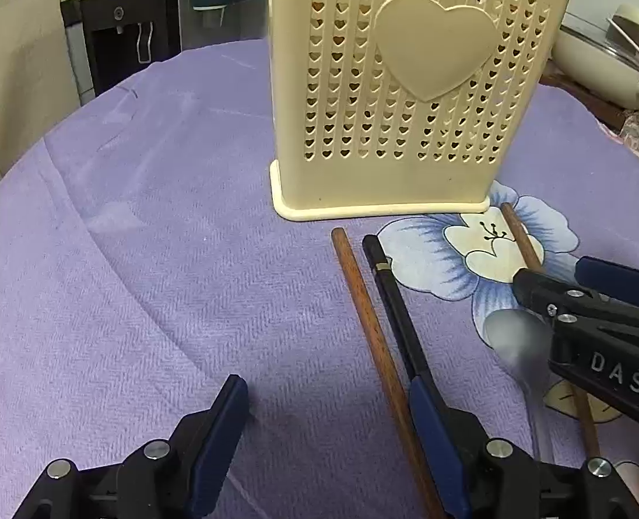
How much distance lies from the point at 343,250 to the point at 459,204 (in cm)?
8.4

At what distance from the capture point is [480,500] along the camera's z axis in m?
0.055

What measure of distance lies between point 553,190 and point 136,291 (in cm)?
28.5

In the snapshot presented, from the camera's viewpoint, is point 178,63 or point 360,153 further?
point 178,63

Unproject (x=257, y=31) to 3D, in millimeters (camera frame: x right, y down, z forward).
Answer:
(-168, -611, 805)

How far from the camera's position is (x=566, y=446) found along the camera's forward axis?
0.106 m

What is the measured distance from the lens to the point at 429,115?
0.154 metres

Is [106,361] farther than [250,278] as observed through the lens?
No

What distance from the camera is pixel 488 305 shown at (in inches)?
6.16

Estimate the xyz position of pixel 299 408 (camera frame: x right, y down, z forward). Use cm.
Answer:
(-0.8, 5.3, 12.0)

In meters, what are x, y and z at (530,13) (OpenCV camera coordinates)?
(0.093, -0.115, 0.113)

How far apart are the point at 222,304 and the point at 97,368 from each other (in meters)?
0.063

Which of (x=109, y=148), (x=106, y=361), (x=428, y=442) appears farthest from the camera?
(x=109, y=148)

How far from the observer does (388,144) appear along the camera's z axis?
0.165 m

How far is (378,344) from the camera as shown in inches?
5.36

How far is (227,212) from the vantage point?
191mm

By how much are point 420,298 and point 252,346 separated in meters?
0.077

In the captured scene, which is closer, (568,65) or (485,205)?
(485,205)

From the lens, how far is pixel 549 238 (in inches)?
7.56

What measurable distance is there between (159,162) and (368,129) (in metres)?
0.150

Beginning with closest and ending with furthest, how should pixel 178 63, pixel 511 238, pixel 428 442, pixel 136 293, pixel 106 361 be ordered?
pixel 428 442
pixel 106 361
pixel 136 293
pixel 511 238
pixel 178 63

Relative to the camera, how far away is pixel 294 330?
0.143 m

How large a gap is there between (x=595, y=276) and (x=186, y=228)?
0.714ft
